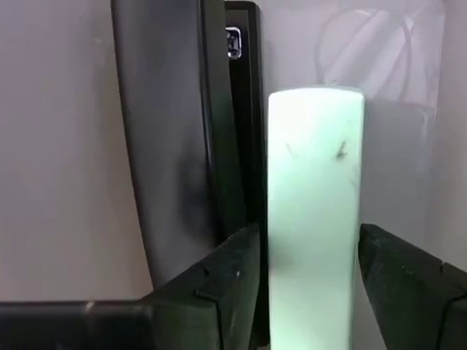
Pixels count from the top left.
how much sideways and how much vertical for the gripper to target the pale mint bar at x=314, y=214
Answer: Right 0.1 centimetres; up 1.3 centimetres.
